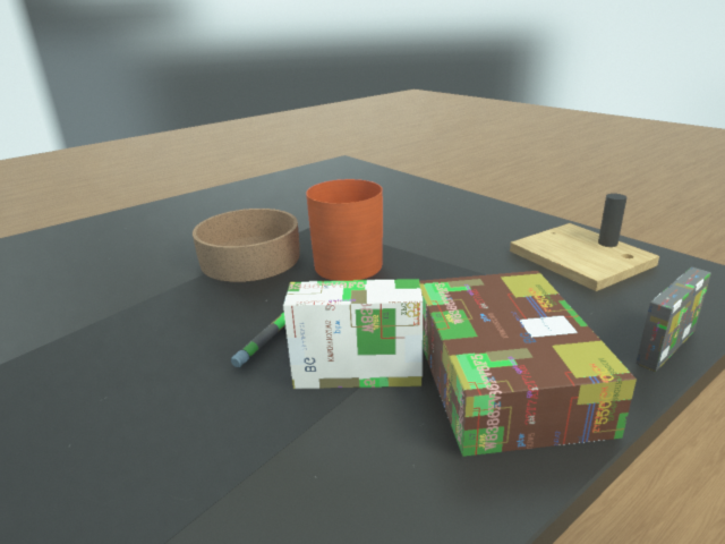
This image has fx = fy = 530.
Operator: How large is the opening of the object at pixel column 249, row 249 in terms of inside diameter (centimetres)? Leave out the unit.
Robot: 12.7
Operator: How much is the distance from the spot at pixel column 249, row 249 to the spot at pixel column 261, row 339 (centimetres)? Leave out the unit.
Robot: 15.3
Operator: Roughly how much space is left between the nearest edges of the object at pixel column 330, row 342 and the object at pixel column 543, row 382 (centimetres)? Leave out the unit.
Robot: 0.8
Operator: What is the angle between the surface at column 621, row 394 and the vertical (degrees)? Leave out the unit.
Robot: 0
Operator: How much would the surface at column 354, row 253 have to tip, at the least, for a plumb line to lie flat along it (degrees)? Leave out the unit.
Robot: 2
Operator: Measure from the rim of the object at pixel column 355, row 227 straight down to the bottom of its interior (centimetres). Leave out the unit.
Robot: 9.9
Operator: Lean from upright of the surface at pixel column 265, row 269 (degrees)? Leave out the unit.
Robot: 4
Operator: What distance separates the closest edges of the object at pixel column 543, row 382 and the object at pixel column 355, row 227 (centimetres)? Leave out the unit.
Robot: 12.7
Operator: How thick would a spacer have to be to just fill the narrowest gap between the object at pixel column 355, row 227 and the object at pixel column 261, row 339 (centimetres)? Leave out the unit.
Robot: 4.8
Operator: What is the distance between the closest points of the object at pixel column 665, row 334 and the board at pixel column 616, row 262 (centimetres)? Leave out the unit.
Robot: 9.0
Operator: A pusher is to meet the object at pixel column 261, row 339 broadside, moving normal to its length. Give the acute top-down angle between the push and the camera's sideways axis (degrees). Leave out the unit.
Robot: 27
